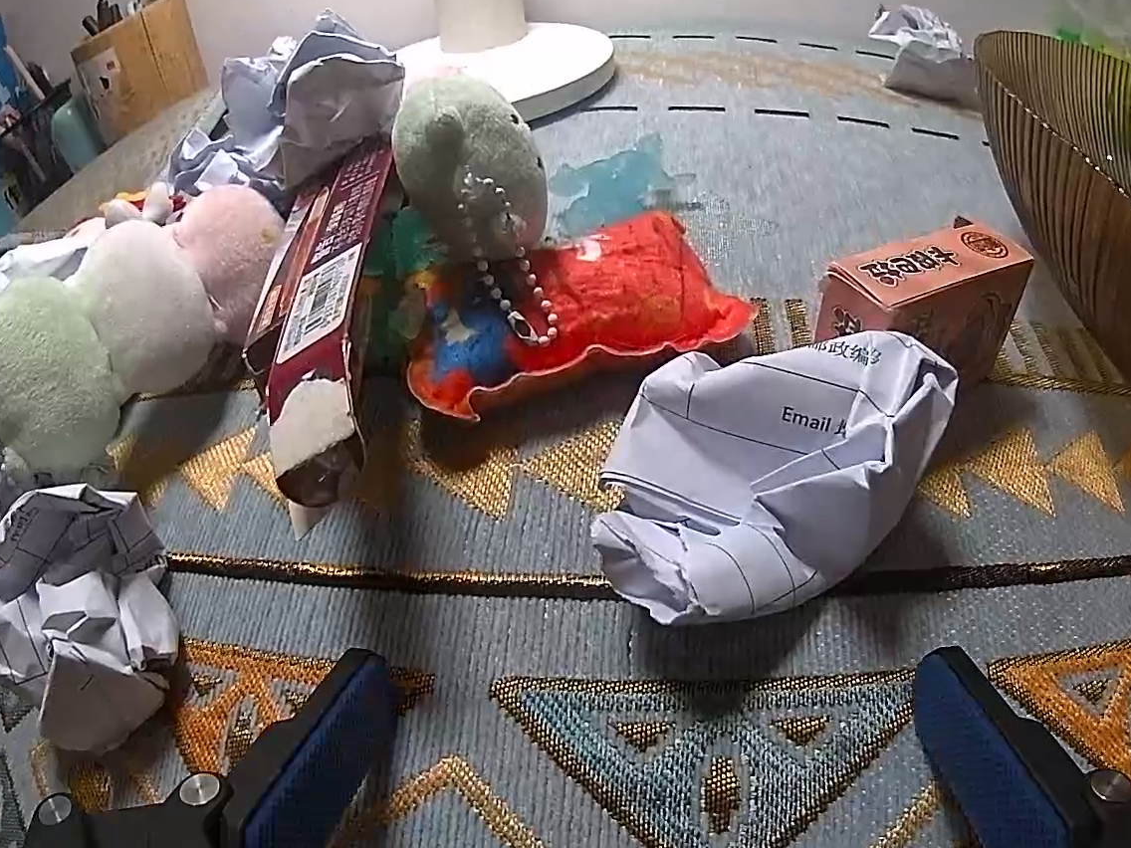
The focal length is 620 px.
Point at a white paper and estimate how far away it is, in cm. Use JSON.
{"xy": [763, 476], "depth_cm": 11.9}
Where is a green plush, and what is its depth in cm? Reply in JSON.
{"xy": [458, 138], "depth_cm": 11.1}
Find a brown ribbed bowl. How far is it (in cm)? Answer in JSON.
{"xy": [1089, 134], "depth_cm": 19.7}
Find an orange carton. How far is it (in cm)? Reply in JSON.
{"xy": [951, 287], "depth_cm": 11.3}
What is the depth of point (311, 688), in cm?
10.9
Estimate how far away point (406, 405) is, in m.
0.15
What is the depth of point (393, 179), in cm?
13.8
